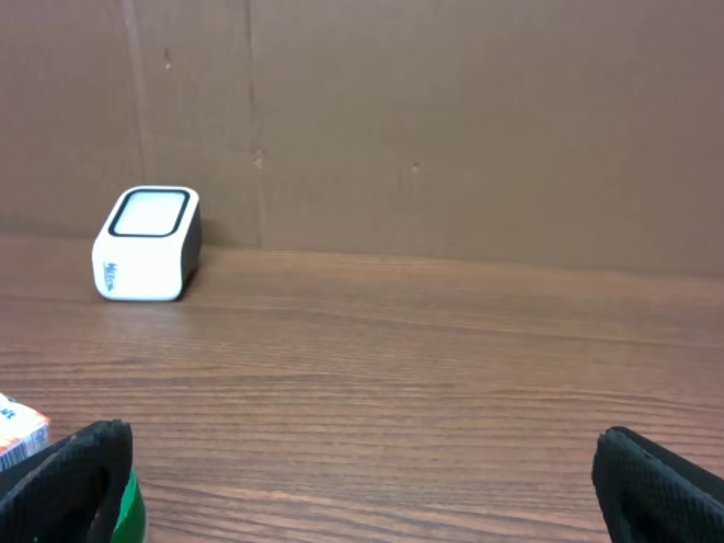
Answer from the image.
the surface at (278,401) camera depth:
38cm.
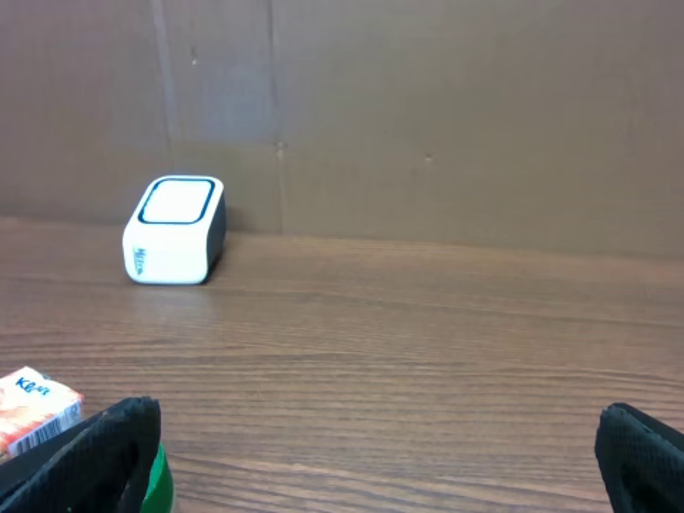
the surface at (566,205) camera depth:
58cm.
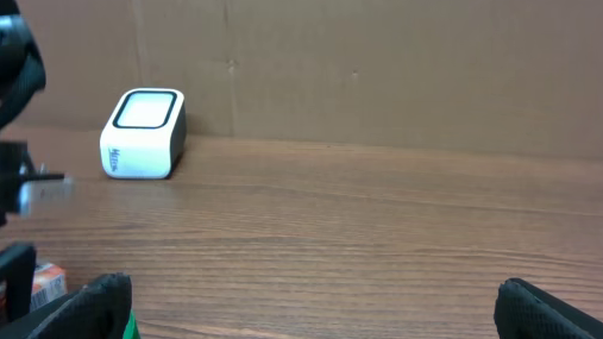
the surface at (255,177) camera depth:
52cm.
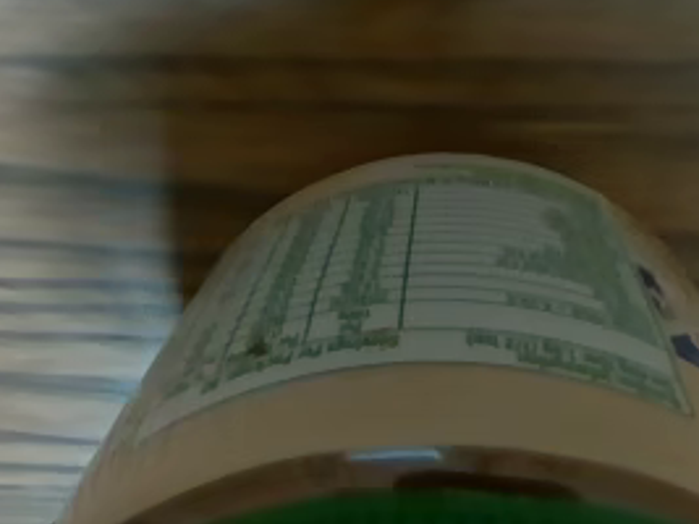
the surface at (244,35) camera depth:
9cm.
